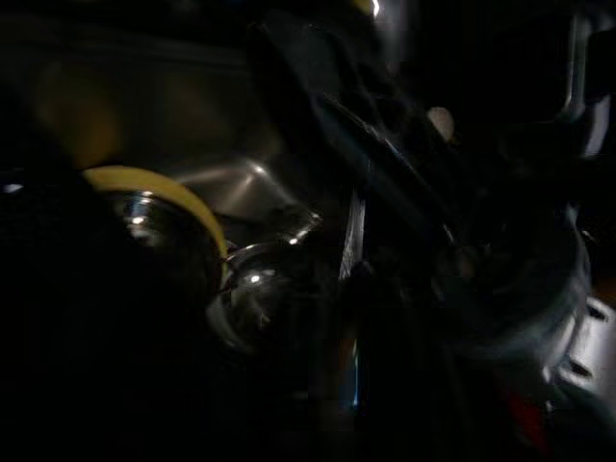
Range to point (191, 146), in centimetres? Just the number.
53.5

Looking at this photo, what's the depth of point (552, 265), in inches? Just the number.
4.6

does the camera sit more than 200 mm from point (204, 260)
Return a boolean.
True

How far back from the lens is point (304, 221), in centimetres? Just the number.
55.7

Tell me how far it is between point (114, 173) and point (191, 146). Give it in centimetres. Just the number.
13.7

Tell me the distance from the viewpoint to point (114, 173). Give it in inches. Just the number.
16.4

